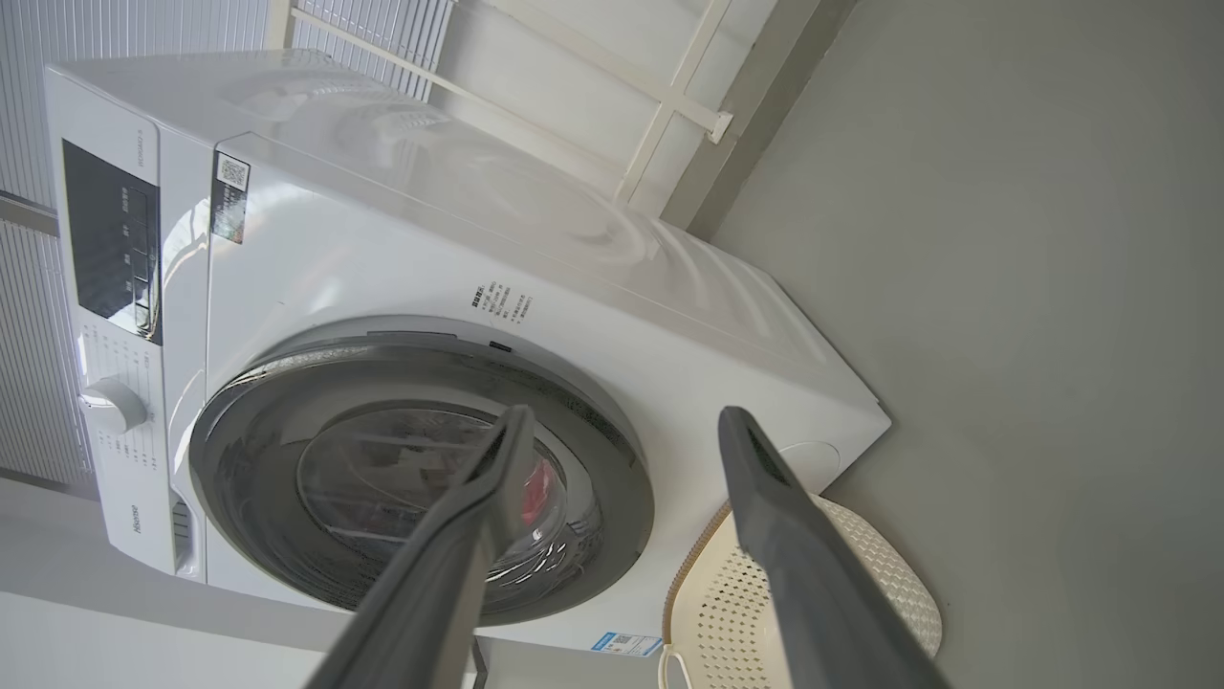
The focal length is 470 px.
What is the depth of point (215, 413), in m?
0.41
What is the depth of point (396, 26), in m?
1.12
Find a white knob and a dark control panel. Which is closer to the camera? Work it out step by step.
White knob: at (114, 405), depth: about 43.7 cm
Dark control panel: at (109, 250), depth: about 36.8 cm
Comparison: 36.8 < 43.7
Answer: dark control panel
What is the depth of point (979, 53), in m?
0.63
